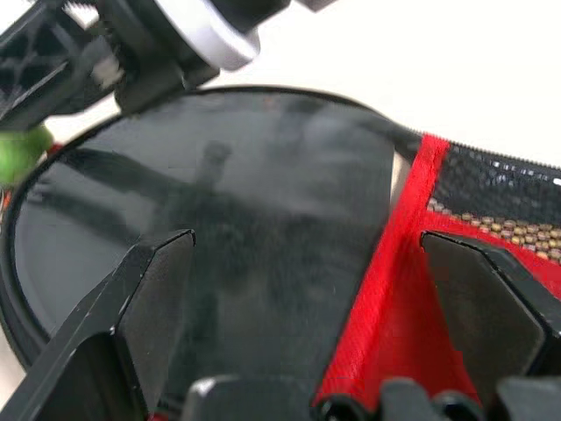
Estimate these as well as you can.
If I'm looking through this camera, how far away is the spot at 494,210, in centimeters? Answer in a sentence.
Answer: Measured from the camera, the spot at 494,210 is 12.3 centimeters away.
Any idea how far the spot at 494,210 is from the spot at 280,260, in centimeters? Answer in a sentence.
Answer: As the crow flies, the spot at 494,210 to the spot at 280,260 is 7.9 centimeters.
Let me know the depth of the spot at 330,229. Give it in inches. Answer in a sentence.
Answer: The spot at 330,229 lies at roughly 4.9 inches from the camera.
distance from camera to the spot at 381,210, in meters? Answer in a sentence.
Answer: Looking through the camera, the spot at 381,210 is about 0.122 meters away.
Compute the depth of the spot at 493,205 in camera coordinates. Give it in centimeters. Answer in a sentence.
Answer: Seen from the camera, the spot at 493,205 lies at a depth of 12.4 centimeters.
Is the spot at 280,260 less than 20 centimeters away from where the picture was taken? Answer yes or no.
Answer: yes
